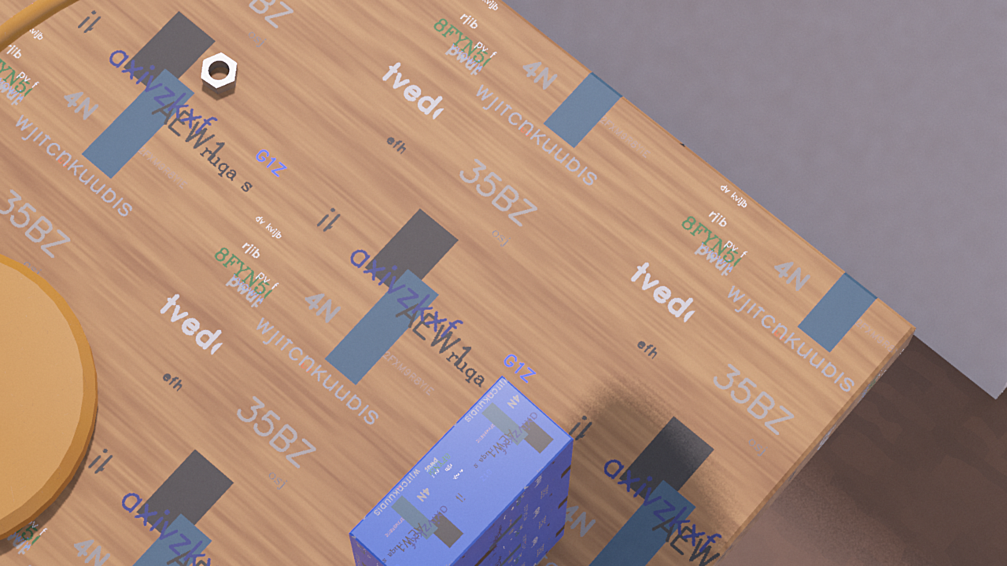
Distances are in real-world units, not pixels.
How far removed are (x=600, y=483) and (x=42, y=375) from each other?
0.263 meters

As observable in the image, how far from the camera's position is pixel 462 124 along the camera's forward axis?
1.312 meters

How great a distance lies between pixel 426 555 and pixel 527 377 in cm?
21.3

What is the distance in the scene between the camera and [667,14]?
2044 millimetres

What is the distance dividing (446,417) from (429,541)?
0.195 m

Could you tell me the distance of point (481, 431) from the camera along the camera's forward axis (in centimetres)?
108.8

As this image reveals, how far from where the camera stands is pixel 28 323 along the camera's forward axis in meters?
1.260

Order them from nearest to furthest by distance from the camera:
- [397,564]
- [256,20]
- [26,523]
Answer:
1. [397,564]
2. [26,523]
3. [256,20]

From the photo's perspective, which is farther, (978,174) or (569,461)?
(978,174)

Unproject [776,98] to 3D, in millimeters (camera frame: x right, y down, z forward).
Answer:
(204, -138, 2021)

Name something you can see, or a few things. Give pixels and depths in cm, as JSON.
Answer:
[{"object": "nut", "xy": [215, 64], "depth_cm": 131.7}]

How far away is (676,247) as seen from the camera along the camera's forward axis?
1.292 m

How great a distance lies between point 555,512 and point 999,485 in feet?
3.442

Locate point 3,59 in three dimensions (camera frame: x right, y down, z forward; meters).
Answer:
(-0.245, -0.110, 1.322)

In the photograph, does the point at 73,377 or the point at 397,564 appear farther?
the point at 73,377

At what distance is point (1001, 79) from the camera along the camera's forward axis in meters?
1.735

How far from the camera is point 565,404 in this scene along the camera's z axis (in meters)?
1.266

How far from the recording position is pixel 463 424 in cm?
108.9
